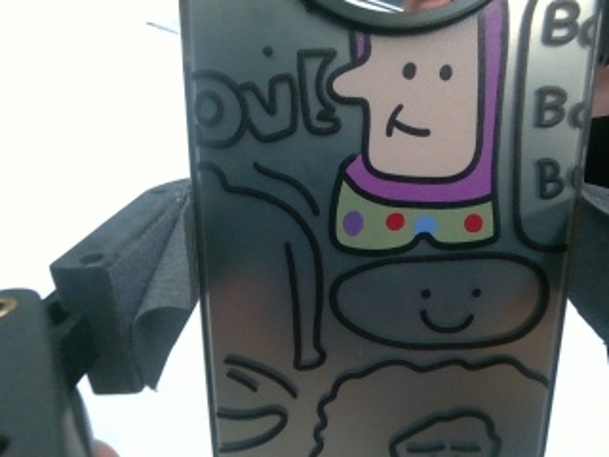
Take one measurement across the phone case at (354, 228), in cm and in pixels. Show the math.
Actual size ≈ 7.1 cm
Edges: (198, 228), (568, 228)
Size in the image = 568 − 198 = 370 px
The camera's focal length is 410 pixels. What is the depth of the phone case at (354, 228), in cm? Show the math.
Distance = focal length × actual size ÷ size in the image = 410 × 7.1 ÷ 370 = 7.9 cm
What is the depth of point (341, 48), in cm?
7.1
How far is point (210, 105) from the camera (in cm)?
7.3
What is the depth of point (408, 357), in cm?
8.4
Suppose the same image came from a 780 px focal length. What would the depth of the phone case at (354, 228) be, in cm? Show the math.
Distance = focal length × actual size ÷ size in the image = 780 × 7.1 ÷ 370 = 15.0 cm
